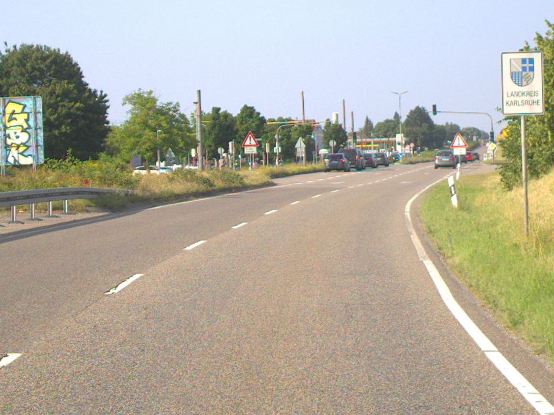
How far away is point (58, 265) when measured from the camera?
2351cm

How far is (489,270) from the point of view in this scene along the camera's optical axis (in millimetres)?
21462

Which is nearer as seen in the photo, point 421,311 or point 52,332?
point 52,332

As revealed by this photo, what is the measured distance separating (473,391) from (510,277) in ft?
27.0

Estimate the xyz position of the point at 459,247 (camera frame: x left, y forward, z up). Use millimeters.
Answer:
(-2826, 27915, -609)

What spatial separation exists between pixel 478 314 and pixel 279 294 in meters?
2.73

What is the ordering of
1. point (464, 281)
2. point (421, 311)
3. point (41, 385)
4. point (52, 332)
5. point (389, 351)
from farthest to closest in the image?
point (464, 281)
point (421, 311)
point (52, 332)
point (389, 351)
point (41, 385)

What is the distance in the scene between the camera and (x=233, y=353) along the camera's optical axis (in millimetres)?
13683

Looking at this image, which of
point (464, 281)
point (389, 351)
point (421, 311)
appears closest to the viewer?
point (389, 351)

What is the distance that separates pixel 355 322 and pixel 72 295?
385cm

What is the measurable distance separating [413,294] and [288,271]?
3611mm

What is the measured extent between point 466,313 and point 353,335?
2491 mm

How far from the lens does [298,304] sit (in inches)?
711

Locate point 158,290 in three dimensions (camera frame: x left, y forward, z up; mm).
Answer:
(1294, 19656, -901)

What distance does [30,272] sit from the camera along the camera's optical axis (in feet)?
73.6

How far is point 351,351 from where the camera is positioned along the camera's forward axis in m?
13.9

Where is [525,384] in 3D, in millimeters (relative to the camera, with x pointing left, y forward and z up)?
(-1660, 12050, -1180)

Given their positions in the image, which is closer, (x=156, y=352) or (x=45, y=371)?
(x=45, y=371)

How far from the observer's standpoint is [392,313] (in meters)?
17.3

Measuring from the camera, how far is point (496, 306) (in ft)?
59.0

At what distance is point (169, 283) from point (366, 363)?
309 inches

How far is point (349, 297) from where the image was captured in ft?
62.2

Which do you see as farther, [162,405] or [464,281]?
[464,281]
